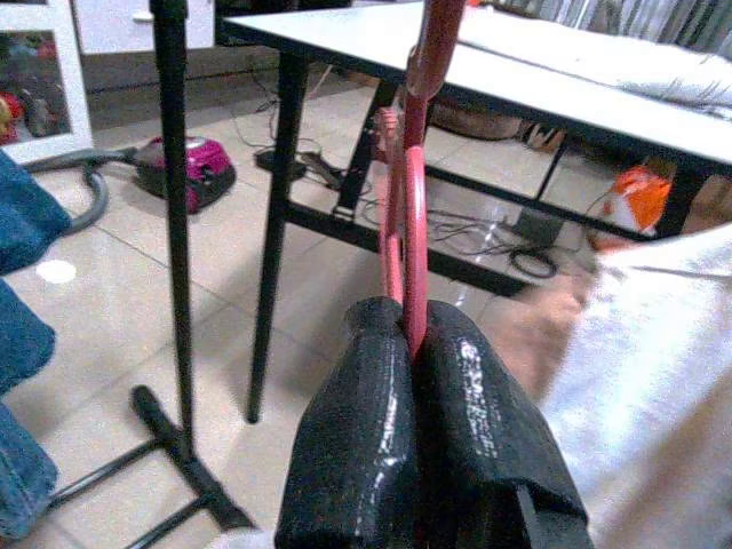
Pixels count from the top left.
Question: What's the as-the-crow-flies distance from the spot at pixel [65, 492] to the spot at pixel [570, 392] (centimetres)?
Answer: about 75.3 cm

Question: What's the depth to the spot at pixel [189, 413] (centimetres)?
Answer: about 66.2 cm

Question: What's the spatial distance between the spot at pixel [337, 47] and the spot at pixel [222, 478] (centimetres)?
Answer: about 66.0 cm

